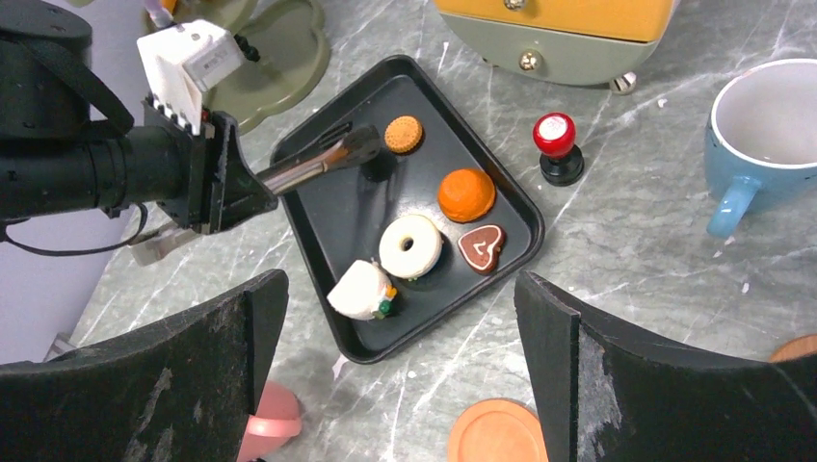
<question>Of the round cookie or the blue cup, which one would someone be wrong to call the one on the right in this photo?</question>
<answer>the round cookie</answer>
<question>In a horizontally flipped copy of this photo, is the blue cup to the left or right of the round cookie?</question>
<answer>left</answer>
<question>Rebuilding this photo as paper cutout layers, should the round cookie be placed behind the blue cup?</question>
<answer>yes</answer>
